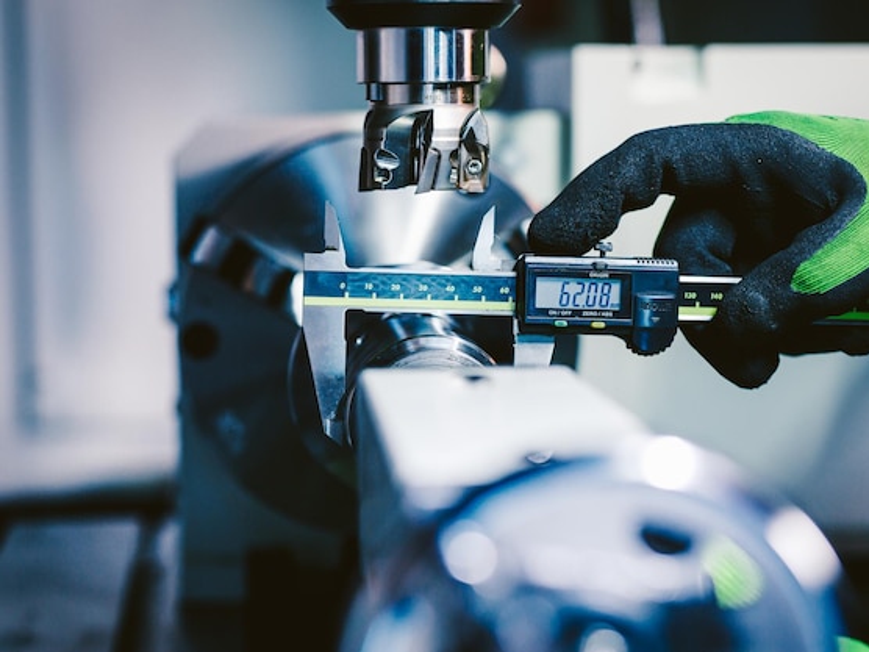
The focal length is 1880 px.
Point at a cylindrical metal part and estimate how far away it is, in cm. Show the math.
Pixel: (422, 55)
Edge pixels: (360, 57), (486, 55)
Apparent span = √((486 − 360)² + (57 − 55)²) = 126 px
True span ≈ 4.8 cm
Depth = focal length × true span / apparent span = 1880 × 4.8 / 126 = 71.6 cm
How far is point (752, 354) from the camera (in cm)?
79.4
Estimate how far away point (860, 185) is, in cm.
78.7
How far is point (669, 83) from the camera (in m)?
0.888
